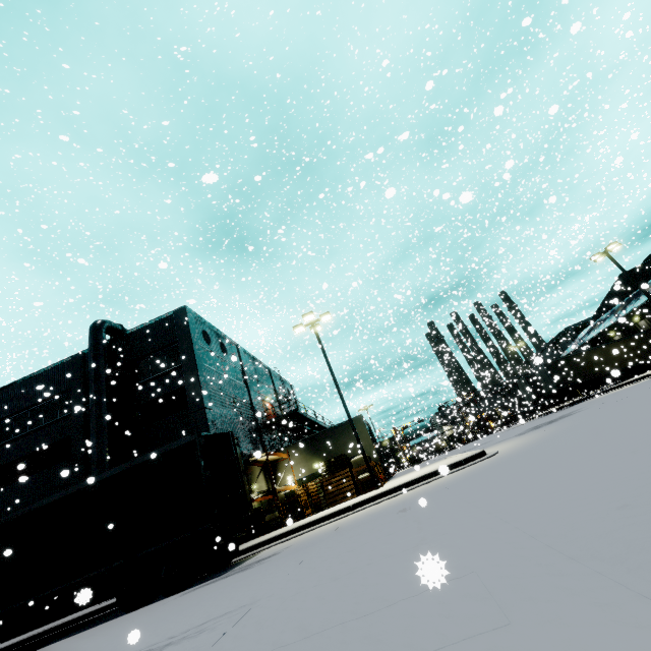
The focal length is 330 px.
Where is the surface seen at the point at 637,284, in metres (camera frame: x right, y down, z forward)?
(24.89, -3.29, 25.98)

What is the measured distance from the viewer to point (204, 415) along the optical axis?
750 inches

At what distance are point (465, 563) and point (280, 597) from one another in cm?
240

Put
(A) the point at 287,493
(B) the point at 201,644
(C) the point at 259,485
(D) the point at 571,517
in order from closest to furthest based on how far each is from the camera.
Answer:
(D) the point at 571,517 → (B) the point at 201,644 → (C) the point at 259,485 → (A) the point at 287,493

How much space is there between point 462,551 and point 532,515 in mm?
800

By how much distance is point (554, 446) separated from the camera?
716 cm

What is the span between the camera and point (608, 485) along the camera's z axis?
114 inches

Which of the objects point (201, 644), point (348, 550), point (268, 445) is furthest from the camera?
point (268, 445)

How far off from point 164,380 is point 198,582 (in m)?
13.6

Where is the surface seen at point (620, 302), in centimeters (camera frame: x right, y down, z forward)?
(3322, -257, 3659)

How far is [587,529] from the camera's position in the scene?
2174 mm

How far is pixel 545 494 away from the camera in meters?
3.44

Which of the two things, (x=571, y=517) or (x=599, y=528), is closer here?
(x=599, y=528)

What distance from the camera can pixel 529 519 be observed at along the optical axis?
9.43 ft

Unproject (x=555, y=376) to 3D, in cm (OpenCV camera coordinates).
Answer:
(794, 177, 1122)

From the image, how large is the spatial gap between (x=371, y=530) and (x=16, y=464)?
1013 inches

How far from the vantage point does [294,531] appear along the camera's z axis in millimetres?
11734

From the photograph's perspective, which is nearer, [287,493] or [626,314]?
[287,493]

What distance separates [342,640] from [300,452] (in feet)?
80.1

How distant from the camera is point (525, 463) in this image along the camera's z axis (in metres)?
6.39

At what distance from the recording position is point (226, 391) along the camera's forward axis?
23.7 metres

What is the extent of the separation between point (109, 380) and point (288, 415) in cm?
1399

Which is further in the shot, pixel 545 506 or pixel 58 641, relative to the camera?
pixel 58 641
